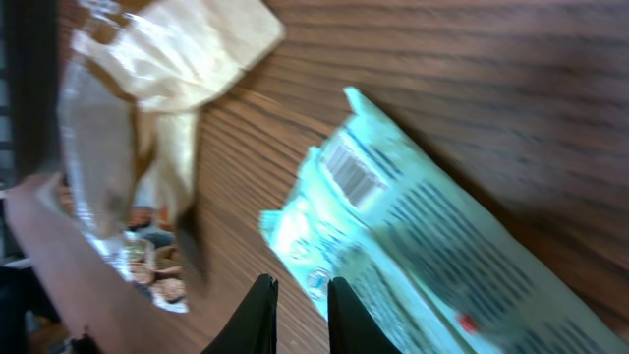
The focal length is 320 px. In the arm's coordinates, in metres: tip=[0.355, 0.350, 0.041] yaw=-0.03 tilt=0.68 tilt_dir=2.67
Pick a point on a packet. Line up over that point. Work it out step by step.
Packet: pixel (378, 224)
Going straight down, the gripper lands at: (356, 261)
Offset right in the picture ≈ 0.007 m
Offset up in the picture ≈ 0.015 m
Picture right, in the arm's axes = (cos(yaw), sin(yaw)) = (cos(-0.03), sin(-0.03)) = (1.000, -0.030)
Picture up, in the arm's axes = (-sin(yaw), cos(yaw)) = (0.030, 1.000)
Move = offset right · picture right + offset up · picture up = 0.007 · (1.000, -0.030) + 0.015 · (0.030, 1.000) = (0.007, 0.015) m
Target = tip + move = (0.355, 0.350) + (0.007, 0.015) = (0.362, 0.365) m
Length of the move = √(0.007² + 0.015²) = 0.017 m
Lined up before the move (within 0.02 m)? 0.017 < 0.02, so yes
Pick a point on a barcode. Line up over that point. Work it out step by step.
Barcode: pixel (357, 181)
Going straight down, the gripper lands at: (356, 261)
Offset right in the picture ≈ -0.003 m
Offset up in the picture ≈ 0.029 m
Picture right, in the arm's axes = (cos(yaw), sin(yaw)) = (cos(-0.03), sin(-0.03)) = (1.000, -0.030)
Picture up, in the arm's axes = (-sin(yaw), cos(yaw)) = (0.030, 1.000)
Move = offset right · picture right + offset up · picture up = -0.003 · (1.000, -0.030) + 0.029 · (0.030, 1.000) = (-0.002, 0.029) m
Target = tip + move = (0.355, 0.350) + (-0.002, 0.029) = (0.353, 0.379) m
Length of the move = √((-0.002)² + 0.029²) = 0.029 m
Lined up before the move (within 0.02 m)? 0.029 ≥ 0.02, so no
